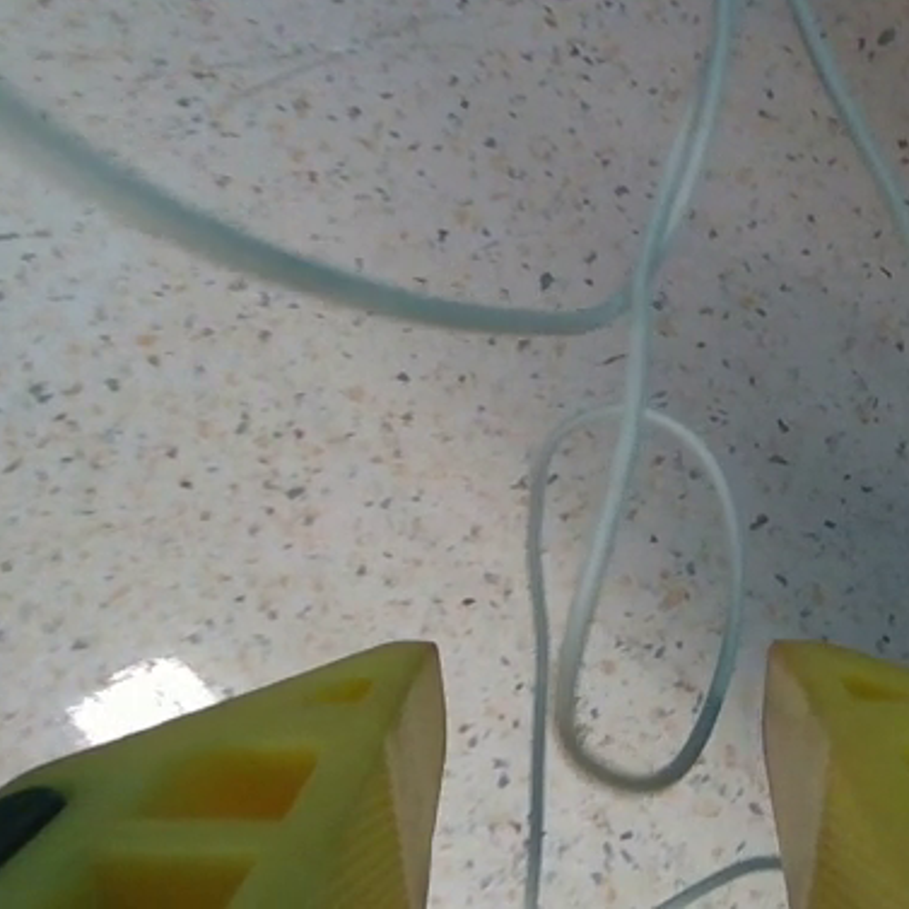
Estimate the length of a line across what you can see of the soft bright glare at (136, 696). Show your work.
Physical span ≈ 2.8 cm
Edges: (73, 720), (195, 675)
Apparent span = √((195 − 73)² + (720 − 675)²) = 130 px
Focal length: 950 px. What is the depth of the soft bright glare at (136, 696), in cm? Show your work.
Distance = focal length × physical span ÷ apparent span = 950 × 2.8 ÷ 130 = 20.5 cm
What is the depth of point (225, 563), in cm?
20.8
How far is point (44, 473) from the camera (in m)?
0.215
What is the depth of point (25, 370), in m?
0.222
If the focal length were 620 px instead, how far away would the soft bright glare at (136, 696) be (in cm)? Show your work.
Distance = focal length × physical span ÷ apparent span = 620 × 2.8 ÷ 130 = 13.4 cm
